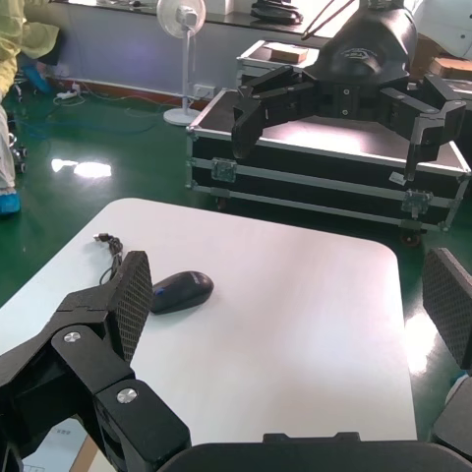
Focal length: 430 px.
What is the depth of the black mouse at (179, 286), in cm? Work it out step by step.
Real span ≈ 5.1 cm
Edges: (176, 274), (185, 308)
Apparent span = √((185 − 176)² + (308 − 274)²) = 35 px
Depth = focal length × real span / apparent span = 430 × 5.1 / 35 = 62.7 cm
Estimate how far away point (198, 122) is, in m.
2.129
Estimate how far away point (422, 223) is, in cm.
211.1
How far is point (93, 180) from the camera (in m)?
2.542
